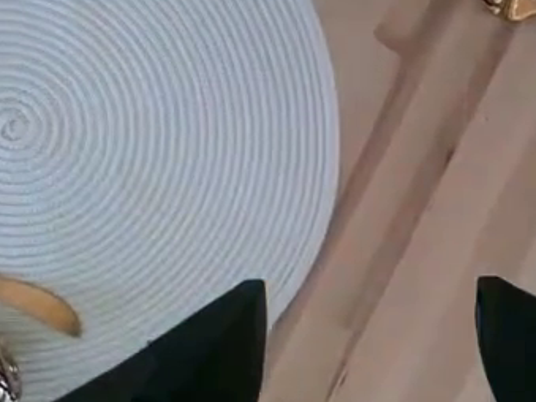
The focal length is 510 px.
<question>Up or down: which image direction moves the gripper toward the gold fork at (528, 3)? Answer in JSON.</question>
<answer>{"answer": "up"}</answer>
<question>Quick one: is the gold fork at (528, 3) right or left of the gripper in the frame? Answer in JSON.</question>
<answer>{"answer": "right"}</answer>
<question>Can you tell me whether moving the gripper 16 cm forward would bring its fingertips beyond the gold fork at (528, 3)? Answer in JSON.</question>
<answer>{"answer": false}</answer>
